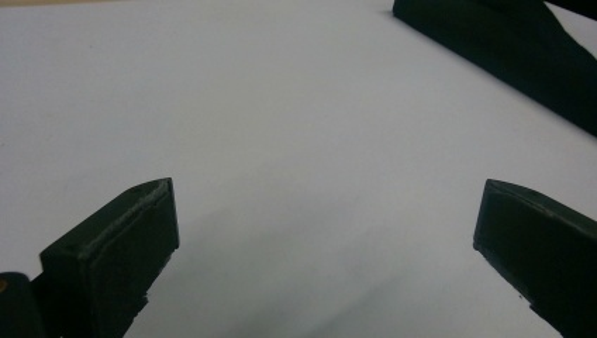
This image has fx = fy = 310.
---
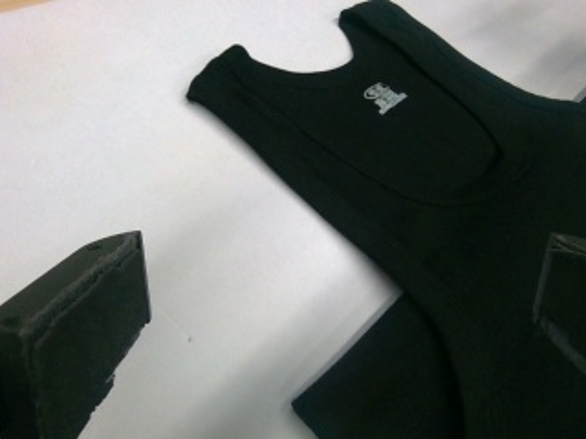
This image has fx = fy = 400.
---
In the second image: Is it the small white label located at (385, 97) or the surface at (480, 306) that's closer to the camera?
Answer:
surface at (480, 306)
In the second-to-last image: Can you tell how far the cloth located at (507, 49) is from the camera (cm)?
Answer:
32.1
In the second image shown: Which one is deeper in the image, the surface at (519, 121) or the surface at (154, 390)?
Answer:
surface at (519, 121)
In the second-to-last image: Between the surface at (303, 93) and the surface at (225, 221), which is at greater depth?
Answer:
surface at (303, 93)
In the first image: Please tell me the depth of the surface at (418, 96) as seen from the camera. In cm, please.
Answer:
27.2
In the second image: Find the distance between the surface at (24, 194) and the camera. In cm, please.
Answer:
19.1
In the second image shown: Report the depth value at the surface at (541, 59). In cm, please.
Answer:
34.8
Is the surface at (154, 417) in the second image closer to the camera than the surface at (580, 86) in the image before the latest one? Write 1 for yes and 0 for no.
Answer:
1
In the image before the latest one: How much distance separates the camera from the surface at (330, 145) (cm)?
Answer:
21.1
